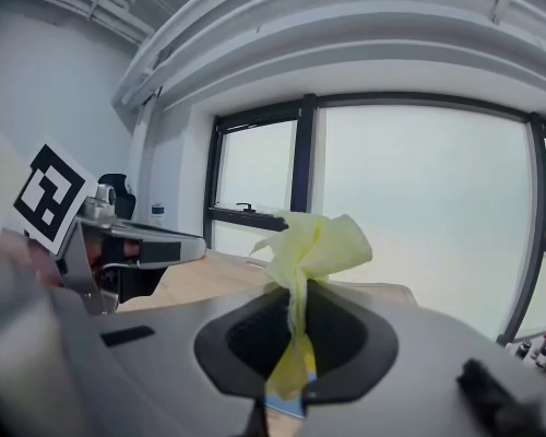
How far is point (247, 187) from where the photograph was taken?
1.353 metres

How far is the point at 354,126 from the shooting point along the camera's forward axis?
2.877 feet

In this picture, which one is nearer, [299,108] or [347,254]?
[347,254]

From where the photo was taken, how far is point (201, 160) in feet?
4.592

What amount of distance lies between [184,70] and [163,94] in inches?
23.07

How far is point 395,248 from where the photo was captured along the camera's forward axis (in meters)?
0.817

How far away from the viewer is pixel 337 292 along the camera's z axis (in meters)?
0.086

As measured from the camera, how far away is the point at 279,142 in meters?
1.156

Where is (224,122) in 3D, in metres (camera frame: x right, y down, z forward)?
(-0.480, -0.876, 1.395)

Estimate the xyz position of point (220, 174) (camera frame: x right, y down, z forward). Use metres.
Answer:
(-0.499, -0.401, 1.493)

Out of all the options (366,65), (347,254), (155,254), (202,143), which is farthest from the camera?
(202,143)

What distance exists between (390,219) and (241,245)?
3.675 ft

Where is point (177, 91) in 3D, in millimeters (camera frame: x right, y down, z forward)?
(-995, -1204, 1278)

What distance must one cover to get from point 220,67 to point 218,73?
77mm

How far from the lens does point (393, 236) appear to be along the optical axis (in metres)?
0.821

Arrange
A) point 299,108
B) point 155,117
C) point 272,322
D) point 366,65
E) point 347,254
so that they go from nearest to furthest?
point 272,322
point 347,254
point 366,65
point 299,108
point 155,117

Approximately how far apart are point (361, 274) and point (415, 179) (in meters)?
0.677

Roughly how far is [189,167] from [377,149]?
1440 mm

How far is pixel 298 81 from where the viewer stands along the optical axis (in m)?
0.791

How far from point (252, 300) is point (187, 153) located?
4.958 feet

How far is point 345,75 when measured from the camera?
2.156 ft

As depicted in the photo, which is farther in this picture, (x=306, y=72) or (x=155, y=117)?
(x=155, y=117)

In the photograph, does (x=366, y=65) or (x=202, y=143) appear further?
(x=202, y=143)
